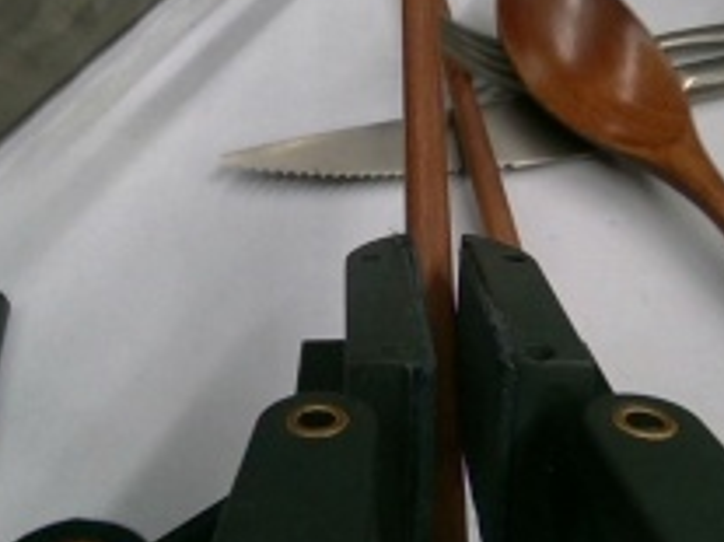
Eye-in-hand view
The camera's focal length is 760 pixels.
Query: Find the depth of the point at (x=606, y=169).
Result: 19.5 centimeters
Query: Order the point at (x=414, y=519) and the point at (x=337, y=8) by distance to the camera: which is closest?
Result: The point at (x=414, y=519)
Query: How far does the camera sit from the point at (x=711, y=99)?
Result: 21.2 centimeters
Query: Between the point at (x=459, y=354) and the point at (x=617, y=173), what's closest to the camera?
Result: The point at (x=459, y=354)
Query: Depth of the point at (x=722, y=340) from the viewer?
Result: 17.2 centimeters
Query: Estimate the real-world distance between the point at (x=337, y=8) and the point at (x=617, y=173).
Result: 9.2 centimeters
